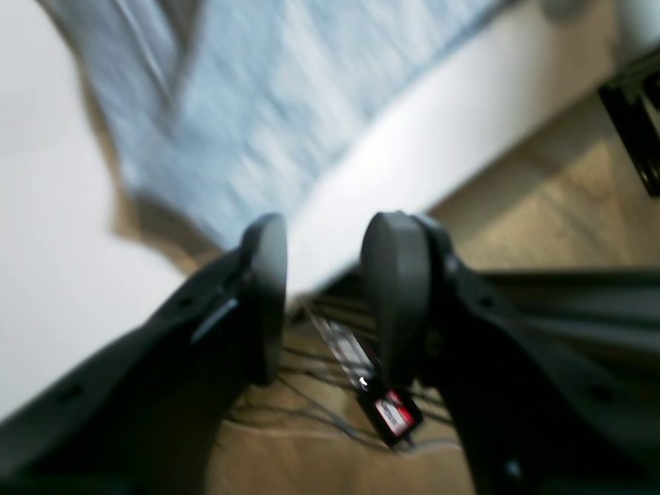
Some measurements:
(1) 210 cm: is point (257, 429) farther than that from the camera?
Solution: No.
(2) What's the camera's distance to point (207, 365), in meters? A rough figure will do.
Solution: Depth: 0.08 m.
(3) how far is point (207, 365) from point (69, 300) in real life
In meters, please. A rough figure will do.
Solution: Close to 0.08 m.
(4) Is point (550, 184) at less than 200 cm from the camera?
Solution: Yes.
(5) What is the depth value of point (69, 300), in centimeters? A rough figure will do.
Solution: About 13 cm from the camera.
